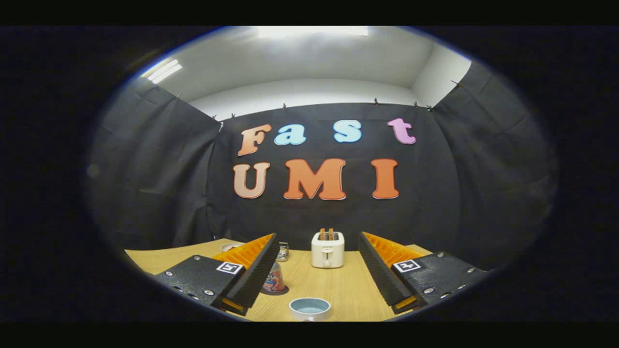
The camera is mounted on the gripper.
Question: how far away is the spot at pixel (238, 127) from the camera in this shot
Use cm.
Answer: 132.2 centimeters

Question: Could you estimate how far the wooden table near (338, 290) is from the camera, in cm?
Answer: 41.8 centimeters

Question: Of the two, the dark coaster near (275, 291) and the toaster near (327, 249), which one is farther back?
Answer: the toaster

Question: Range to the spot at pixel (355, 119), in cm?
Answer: 107.2 centimeters

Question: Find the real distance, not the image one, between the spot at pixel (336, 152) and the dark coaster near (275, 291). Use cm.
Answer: 96.1 centimeters

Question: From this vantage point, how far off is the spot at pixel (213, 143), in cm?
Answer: 134.0 centimeters

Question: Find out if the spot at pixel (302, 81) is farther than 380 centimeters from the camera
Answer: nope

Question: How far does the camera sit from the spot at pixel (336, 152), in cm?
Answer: 104.9 centimeters

